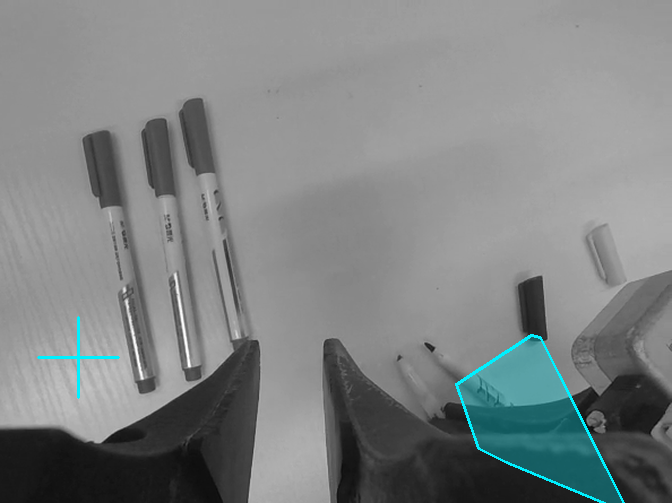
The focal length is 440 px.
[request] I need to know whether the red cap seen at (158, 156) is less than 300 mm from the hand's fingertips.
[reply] yes
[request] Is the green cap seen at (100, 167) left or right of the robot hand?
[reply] left
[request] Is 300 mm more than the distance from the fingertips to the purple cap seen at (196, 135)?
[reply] yes
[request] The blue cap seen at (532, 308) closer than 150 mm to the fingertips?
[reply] no
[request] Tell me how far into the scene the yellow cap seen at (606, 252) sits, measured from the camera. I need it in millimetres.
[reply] ~293 mm
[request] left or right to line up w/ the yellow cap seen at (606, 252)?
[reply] right
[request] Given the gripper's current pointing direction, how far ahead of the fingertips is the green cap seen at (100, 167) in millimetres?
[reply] ~113 mm
